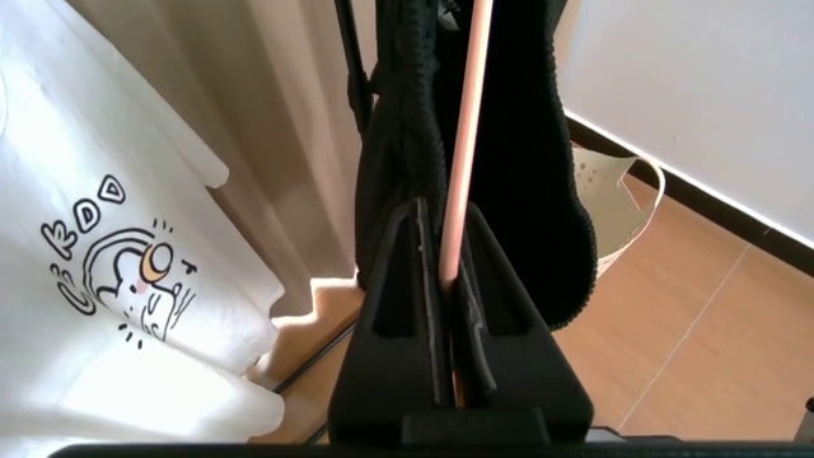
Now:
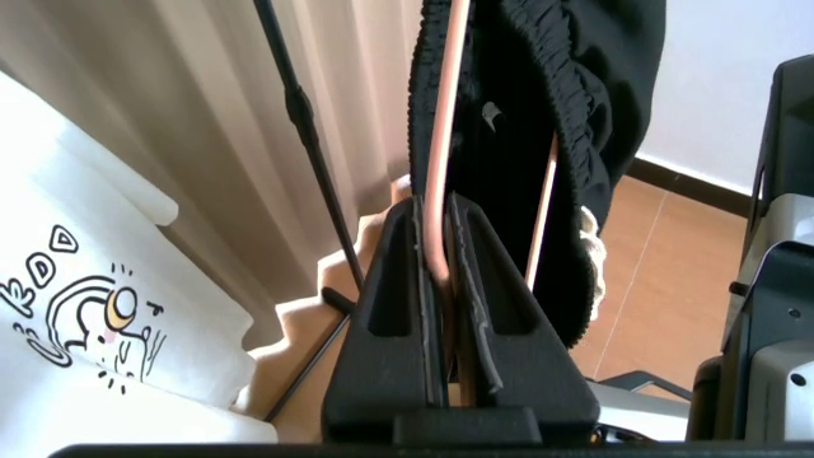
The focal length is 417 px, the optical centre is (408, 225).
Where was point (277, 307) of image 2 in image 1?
[312, 280]
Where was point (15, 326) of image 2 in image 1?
[52, 267]
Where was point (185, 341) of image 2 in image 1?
[213, 302]
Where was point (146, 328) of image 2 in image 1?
[178, 285]
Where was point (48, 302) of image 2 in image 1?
[89, 247]
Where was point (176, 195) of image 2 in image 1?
[229, 158]
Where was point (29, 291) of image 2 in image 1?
[72, 235]
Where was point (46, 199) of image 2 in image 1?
[102, 148]
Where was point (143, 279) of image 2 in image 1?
[182, 237]
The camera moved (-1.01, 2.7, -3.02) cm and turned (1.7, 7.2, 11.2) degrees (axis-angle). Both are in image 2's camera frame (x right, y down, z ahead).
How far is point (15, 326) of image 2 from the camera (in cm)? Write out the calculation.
Match in image 1: (52, 267)
Lens distortion: too large to triangulate
Depth ≈ 35.8 cm
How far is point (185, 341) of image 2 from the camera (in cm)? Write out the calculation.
Match in image 1: (213, 302)
Lens distortion: small
Without the rotation = (213, 302) rotated by (-1.7, -7.2, -11.2) degrees = (165, 365)
Disparity in y = 365 − 341 = 24 px
Pixels from centre = 365 − 225 = 140 px
Depth = (focal length × move down − pixels from centre × move ahead) / disparity = (417 × 2.7 − 140 × (-3.02)) / 24 = (1125.9 − (-422.8)) / 24 = 1548.7 / 24 = 64.5 cm
